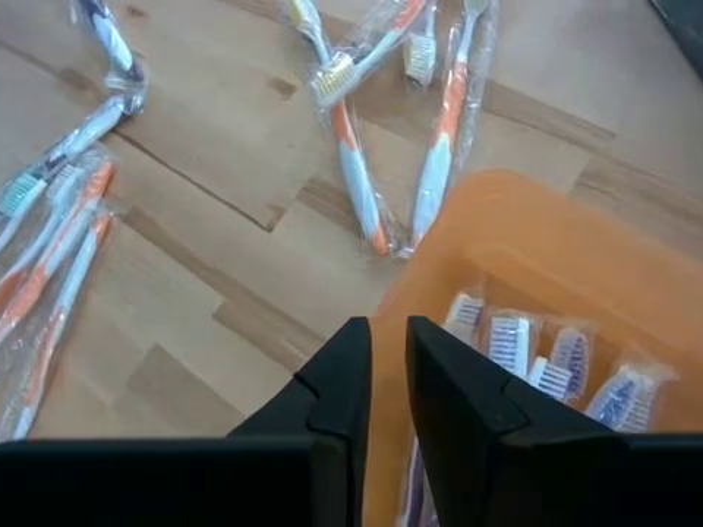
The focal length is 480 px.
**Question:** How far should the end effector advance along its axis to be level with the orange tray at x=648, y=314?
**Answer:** 0.102 m

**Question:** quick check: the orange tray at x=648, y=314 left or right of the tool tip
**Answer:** right

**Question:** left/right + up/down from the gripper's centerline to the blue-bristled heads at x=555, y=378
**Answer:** right: 0.072 m, down: 0.057 m

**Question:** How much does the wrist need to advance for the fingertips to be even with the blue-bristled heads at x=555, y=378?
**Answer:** 0.068 m

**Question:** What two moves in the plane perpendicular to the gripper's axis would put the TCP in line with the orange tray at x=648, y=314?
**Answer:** right: 0.127 m, down: 0.045 m

